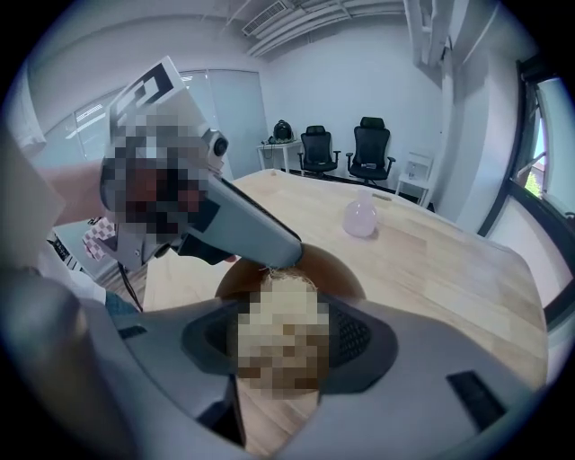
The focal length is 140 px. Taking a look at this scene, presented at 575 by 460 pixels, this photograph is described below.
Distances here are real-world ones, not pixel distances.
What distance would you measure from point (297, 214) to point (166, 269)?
374 mm

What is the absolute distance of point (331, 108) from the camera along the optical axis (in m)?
1.76

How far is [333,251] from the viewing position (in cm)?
25.9

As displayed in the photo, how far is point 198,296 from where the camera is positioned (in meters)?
0.20

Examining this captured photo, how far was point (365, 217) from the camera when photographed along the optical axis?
0.865ft

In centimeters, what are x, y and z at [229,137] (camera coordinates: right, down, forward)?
(-110.4, -168.3, 220.5)

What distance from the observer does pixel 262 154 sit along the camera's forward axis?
9.058ft

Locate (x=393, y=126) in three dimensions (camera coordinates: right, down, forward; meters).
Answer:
(1.498, -1.417, 1.364)

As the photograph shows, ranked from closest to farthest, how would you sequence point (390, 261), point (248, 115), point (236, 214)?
point (236, 214)
point (390, 261)
point (248, 115)

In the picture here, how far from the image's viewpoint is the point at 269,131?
8.992 feet

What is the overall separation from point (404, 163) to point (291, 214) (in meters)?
2.23

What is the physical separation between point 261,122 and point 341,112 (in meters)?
1.72

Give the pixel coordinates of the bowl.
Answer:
[340, 269]

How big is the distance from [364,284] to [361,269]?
0.03m

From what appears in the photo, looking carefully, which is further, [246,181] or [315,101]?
[315,101]

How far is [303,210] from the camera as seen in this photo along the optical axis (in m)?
0.39

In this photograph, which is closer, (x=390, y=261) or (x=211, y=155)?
(x=211, y=155)

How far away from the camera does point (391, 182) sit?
177.9cm
